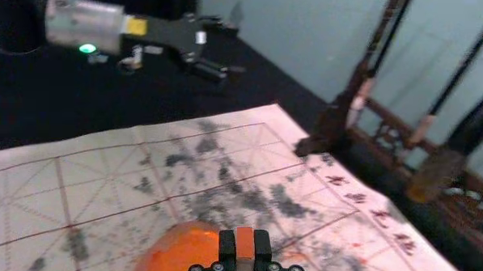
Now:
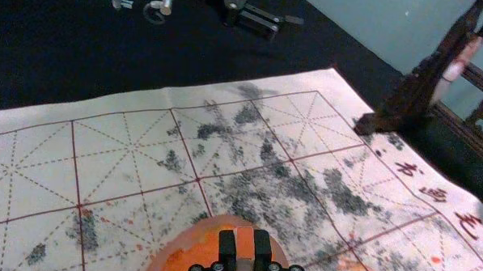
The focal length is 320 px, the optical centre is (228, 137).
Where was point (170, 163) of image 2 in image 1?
[144, 187]
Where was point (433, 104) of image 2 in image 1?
[348, 129]
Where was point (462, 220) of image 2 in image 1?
[376, 215]
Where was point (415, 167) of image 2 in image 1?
[341, 179]
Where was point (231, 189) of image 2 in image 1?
[196, 205]
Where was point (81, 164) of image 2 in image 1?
[67, 193]
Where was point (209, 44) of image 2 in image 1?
[170, 88]
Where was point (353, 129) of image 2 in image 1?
[293, 151]
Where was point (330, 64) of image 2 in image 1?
[272, 100]
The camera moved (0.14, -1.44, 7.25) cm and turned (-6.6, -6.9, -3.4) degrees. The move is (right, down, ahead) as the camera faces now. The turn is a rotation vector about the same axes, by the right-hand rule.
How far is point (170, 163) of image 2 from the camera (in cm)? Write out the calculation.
Match in image 1: (144, 187)
Lens distortion: small
Corrected for the turn = (144, 187) rotated by (6.6, 6.9, 3.4) degrees = (183, 145)
Parallax in y = 145 - 163 = -18 px
Pixels from centre = 145 - 137 = 8 px
Depth = (focal length × move down - pixels from centre × move ahead) / parallax = (320 × (-1.44) - 8 × 7.25) / (-18) = (-460.8 - 58) / (-18) = -518.8 / (-18) = 28.8 cm
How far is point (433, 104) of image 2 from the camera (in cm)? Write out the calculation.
Match in image 1: (348, 129)
Lens distortion: small
Corrected for the turn = (348, 129) rotated by (6.6, 6.9, 3.4) degrees = (397, 99)
Parallax in x = 397 - 433 = -36 px
Pixels from centre = 397 - 228 = 169 px
Depth = (focal length × move right - pixels from centre × move ahead) / parallax = (320 × 0.14 - 169 × 7.25) / (-36) = (44.8 - 1225.25) / (-36) = -1180.45 / (-36) = 32.8 cm
